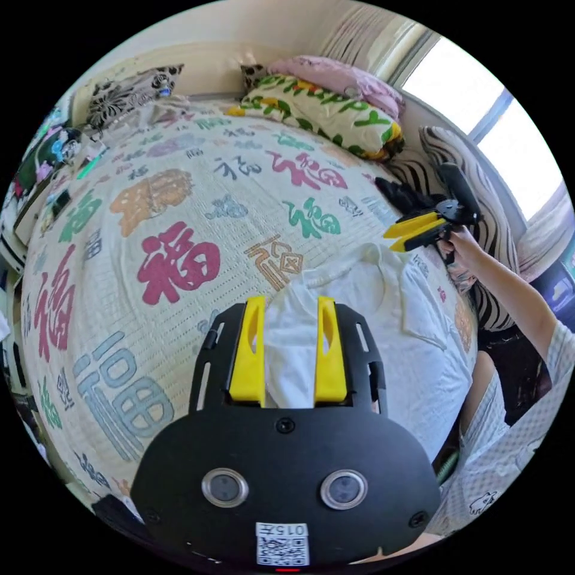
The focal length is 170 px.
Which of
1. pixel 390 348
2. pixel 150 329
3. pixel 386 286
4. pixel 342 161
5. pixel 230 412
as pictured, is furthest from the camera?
pixel 342 161

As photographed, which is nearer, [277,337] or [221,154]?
[277,337]

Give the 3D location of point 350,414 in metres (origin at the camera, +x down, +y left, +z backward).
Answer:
(0.043, -0.022, -0.049)

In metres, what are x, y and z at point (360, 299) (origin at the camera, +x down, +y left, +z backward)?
(0.012, -0.149, -0.339)

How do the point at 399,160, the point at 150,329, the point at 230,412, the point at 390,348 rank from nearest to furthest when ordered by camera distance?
1. the point at 230,412
2. the point at 150,329
3. the point at 390,348
4. the point at 399,160

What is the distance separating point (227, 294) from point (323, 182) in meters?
0.47

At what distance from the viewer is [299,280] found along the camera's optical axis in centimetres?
31.7

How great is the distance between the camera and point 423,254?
524 mm

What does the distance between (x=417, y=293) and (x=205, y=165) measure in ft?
2.45

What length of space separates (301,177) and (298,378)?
0.54 metres

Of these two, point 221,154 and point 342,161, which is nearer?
point 221,154

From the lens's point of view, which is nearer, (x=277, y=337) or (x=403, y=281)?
(x=277, y=337)

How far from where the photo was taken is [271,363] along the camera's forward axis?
0.829ft

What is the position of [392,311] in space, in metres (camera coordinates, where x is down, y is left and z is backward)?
(0.042, -0.242, -0.356)

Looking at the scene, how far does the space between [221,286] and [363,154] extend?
108.6 centimetres

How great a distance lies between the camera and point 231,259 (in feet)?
0.98

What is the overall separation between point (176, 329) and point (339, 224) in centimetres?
43.2

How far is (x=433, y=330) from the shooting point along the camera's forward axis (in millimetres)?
395

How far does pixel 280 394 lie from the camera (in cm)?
23.8

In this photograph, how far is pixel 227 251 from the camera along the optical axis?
302 mm

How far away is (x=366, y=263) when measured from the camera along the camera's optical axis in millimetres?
385

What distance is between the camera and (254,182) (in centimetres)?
39.4

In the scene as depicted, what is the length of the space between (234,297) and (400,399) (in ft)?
1.36
